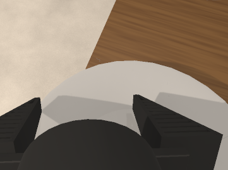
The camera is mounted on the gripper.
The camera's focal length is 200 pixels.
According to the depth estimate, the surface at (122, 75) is 18 cm from the camera.
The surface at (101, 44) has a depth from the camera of 21 cm.
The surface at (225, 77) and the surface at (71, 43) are 16 cm apart.
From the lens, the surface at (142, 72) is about 19 cm away.
